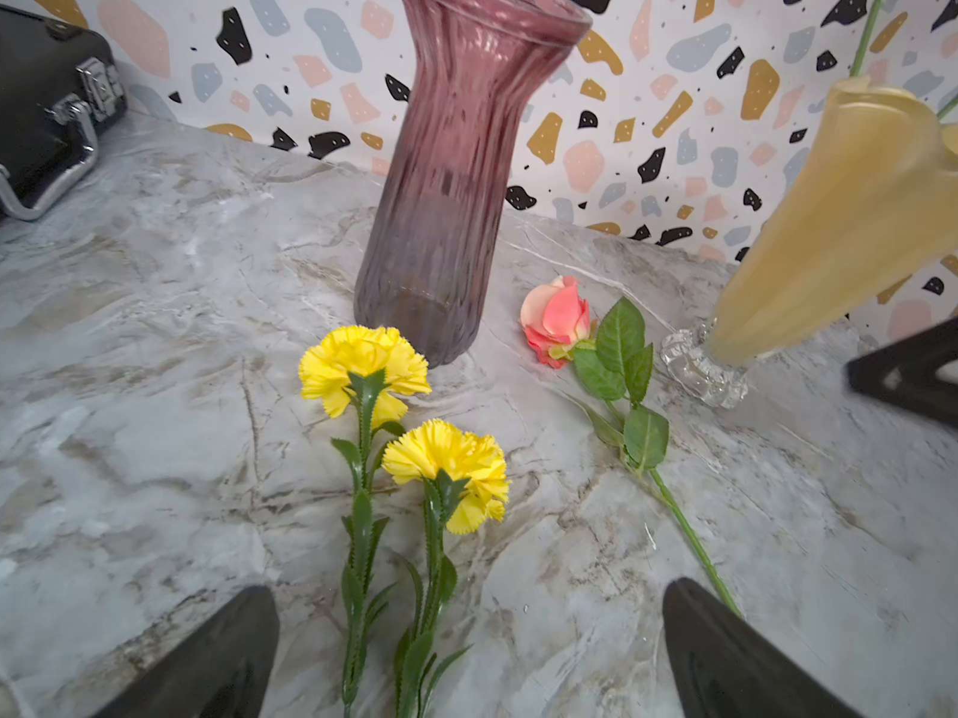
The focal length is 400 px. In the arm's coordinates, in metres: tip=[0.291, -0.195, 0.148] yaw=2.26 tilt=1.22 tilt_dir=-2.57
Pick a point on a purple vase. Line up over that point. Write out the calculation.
Purple vase: pixel (489, 46)
Going straight down, the gripper lands at: (383, 682)
Error right in the picture ≈ -0.009 m, after correcting for the viewing angle (in raw pixels, the point is right of the landing spot)
Error up in the picture ≈ 0.195 m
Picture right, in the arm's axes = (cos(yaw), sin(yaw)) = (cos(2.26), sin(2.26)) = (-0.636, 0.772)
Picture up, in the arm's axes = (-sin(yaw), cos(yaw)) = (-0.772, -0.636)
Move = error right × picture right + error up × picture up = -0.009 × (-0.636, 0.772) + 0.195 × (-0.772, -0.636) = (-0.145, -0.131) m
Goal = tip + move = (0.291, -0.195) + (-0.145, -0.131) = (0.146, -0.326) m
Distance to move = √((-0.145)² + (-0.131)²) = 0.195 m
Lined up to begin with (within 0.02 m)? 0.195 ≥ 0.02, so no
